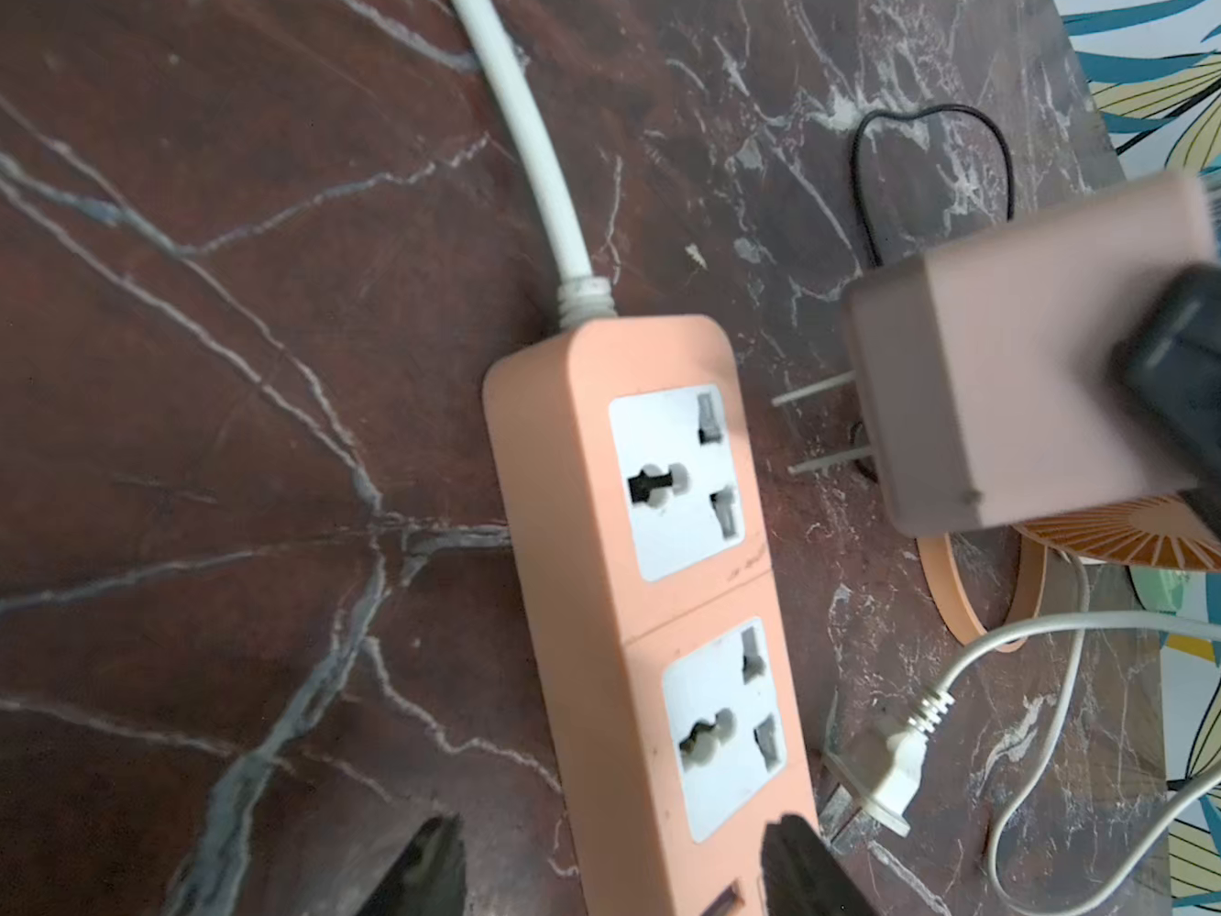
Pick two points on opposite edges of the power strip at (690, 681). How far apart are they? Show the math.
Physical size ≈ 5.6 cm
Endpoints: (547, 708), (788, 663)
Size in the image = √((788 − 547)² + (708 − 663)²) = 245 px
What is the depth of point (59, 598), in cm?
8.7
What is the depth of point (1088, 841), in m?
0.382
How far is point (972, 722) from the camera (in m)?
0.283
